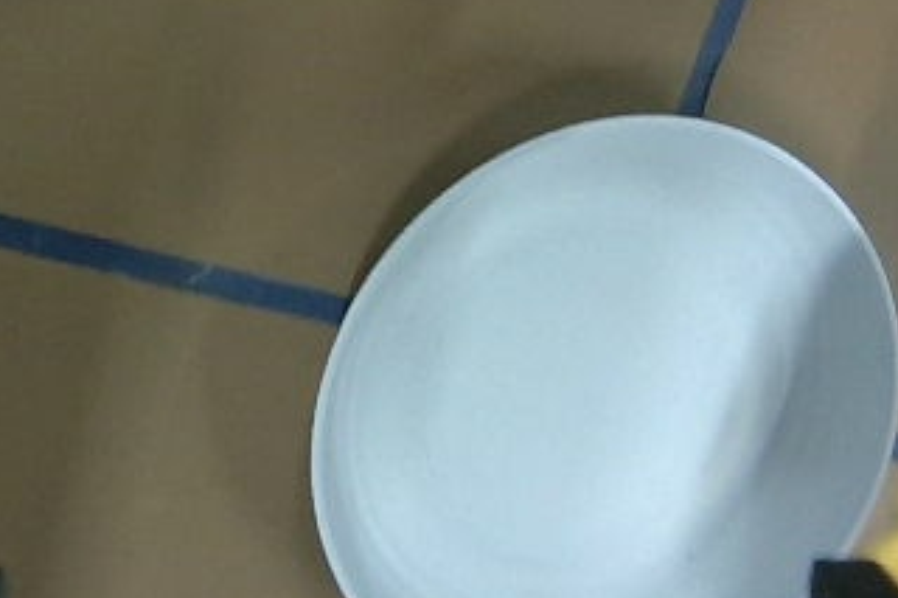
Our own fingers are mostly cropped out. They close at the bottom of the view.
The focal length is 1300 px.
1. Check whether the plate seen at (604, 428) lies right of the TCP.
Yep.
2. Distance the end effector must still advance to come level with the plate seen at (604, 428)?
Around 26.5 centimeters.
